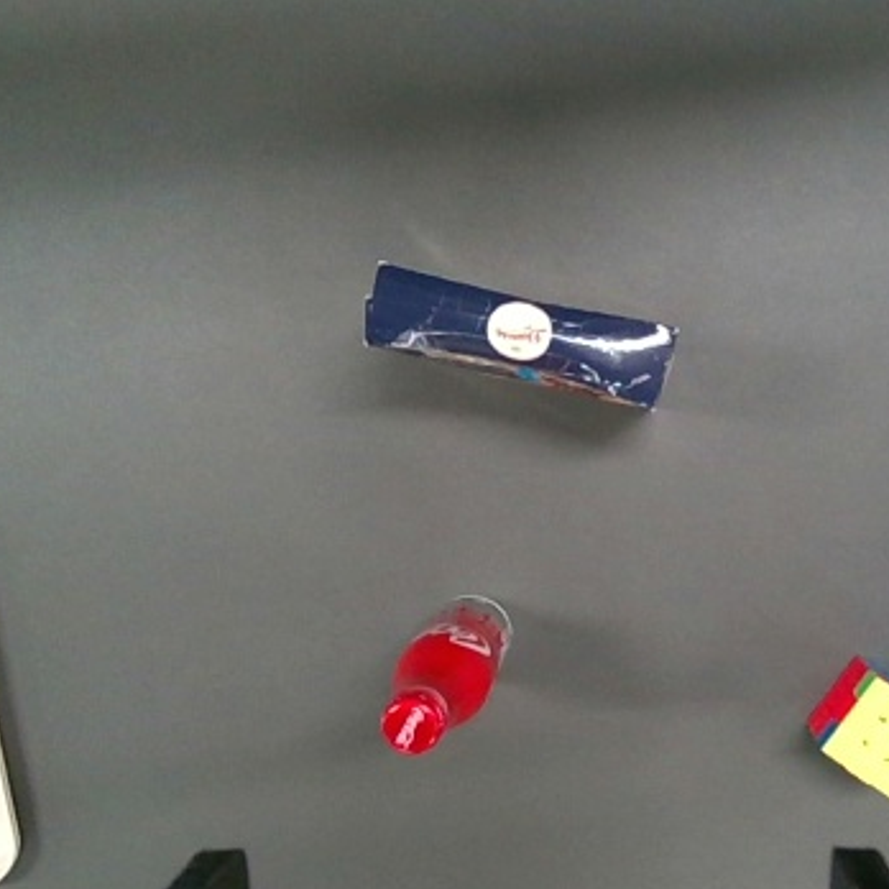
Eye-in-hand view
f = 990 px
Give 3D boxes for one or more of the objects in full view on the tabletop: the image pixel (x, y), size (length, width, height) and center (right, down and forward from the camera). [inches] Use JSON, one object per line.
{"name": "red bottle", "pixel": [450, 670], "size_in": [1.7, 1.7, 7.3], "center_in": [0.3, 4.6, 21.5]}

